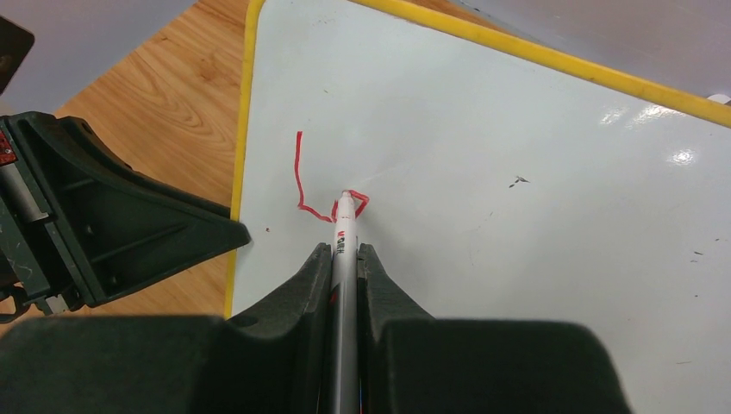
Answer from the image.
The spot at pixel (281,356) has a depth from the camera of 1.8 in.
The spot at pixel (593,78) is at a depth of 5.1 in.
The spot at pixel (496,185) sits 6.3 in from the camera.
